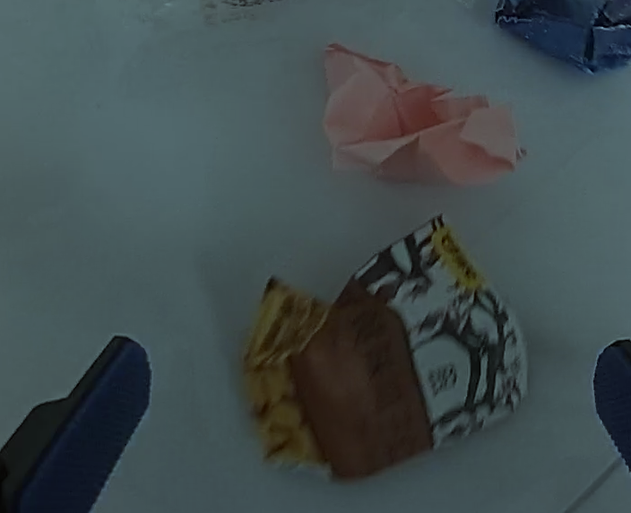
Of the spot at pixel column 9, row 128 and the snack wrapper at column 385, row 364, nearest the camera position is the snack wrapper at column 385, row 364.
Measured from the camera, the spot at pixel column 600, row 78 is 15.2 centimeters away.
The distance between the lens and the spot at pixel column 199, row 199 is 14.5 centimeters.
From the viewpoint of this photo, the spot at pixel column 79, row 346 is 13.7 centimeters away.
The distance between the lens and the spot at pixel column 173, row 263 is 14.1 centimeters.
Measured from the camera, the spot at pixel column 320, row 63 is 15.3 centimeters away.
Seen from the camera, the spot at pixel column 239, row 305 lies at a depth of 13.9 centimeters.
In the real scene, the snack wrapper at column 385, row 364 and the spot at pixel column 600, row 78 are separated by 11.5 centimeters, point to point.
